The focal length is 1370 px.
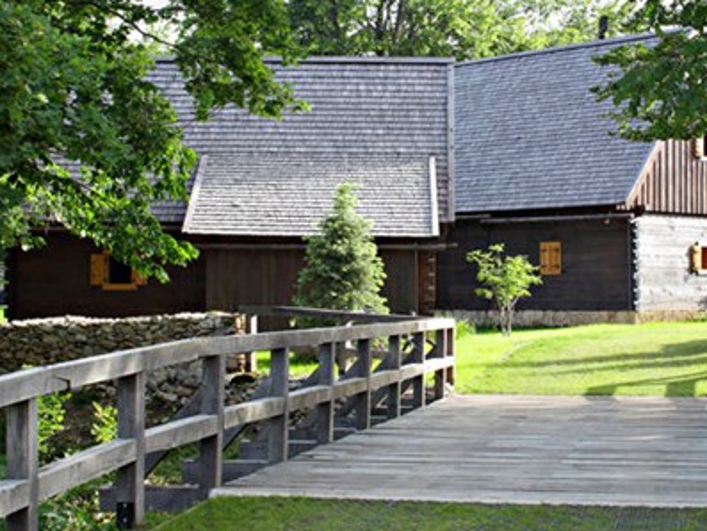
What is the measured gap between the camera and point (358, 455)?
9893 mm

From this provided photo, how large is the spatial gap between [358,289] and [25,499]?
17.4 m

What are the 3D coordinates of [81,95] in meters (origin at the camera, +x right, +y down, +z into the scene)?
(-2.30, -1.45, 11.95)

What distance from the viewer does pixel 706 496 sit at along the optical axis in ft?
25.6

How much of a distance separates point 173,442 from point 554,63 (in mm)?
26886

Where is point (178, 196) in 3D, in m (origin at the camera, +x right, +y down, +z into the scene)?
(-1.76, -0.70, 14.26)

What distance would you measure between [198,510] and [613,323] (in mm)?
22916

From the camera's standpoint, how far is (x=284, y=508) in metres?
7.66

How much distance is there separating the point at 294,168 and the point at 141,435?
73.9 feet

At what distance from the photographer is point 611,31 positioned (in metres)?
49.0

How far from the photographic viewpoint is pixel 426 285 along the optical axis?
2863 centimetres

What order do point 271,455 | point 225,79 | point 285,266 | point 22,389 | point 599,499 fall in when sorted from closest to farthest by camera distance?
point 22,389, point 599,499, point 271,455, point 225,79, point 285,266

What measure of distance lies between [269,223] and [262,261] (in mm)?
794

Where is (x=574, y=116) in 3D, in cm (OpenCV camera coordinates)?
(513, -346, 3147)

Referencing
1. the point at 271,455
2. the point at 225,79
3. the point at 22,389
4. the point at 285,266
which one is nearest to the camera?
the point at 22,389

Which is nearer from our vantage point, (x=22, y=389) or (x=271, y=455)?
(x=22, y=389)

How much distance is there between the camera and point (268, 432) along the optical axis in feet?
30.5

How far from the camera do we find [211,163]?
1168 inches

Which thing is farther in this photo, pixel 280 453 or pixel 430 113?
pixel 430 113

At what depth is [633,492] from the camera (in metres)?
8.04

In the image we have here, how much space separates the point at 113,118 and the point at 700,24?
5.50 meters

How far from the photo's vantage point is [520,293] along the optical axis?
89.2ft

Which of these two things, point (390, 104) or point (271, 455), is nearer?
point (271, 455)
